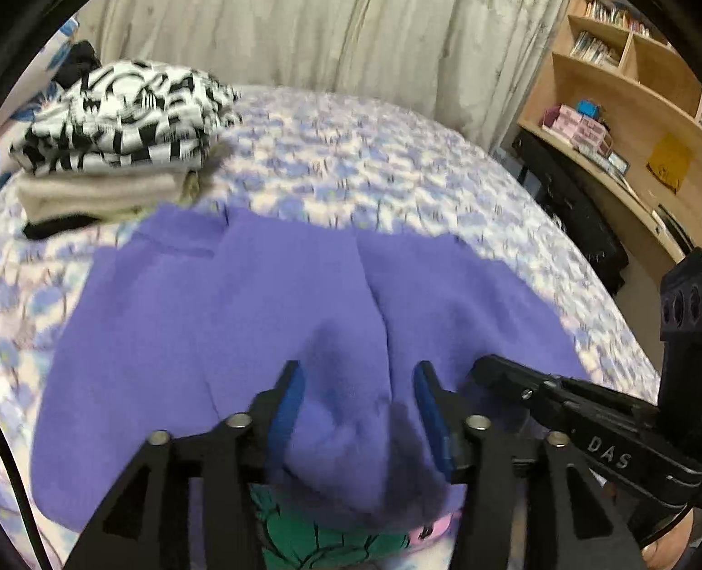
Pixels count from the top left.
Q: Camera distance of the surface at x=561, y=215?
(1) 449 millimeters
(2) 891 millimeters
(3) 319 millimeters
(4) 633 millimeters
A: 2
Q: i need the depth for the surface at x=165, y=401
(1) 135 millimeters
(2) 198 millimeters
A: 1
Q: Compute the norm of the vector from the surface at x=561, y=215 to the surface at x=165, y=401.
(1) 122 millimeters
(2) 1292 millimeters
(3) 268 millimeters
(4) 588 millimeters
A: 2
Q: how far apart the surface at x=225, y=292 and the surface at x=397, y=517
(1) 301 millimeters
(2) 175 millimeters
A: 2
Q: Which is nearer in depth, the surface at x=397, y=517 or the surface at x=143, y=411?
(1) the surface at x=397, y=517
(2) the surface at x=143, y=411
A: 1
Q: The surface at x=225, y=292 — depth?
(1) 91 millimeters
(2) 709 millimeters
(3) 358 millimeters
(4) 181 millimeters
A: 4
